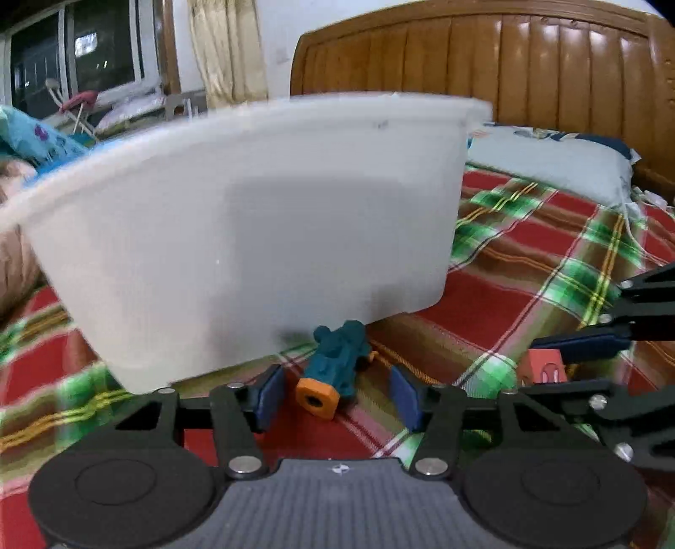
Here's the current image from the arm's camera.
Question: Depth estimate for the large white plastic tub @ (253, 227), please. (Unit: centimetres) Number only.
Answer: 13.5

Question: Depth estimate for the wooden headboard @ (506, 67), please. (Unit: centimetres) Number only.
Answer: 60.9

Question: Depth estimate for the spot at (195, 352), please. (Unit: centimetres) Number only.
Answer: 16.1

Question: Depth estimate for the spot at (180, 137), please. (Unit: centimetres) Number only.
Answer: 9.7

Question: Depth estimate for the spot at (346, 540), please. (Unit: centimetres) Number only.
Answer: 4.0

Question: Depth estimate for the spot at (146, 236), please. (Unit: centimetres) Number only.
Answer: 11.6

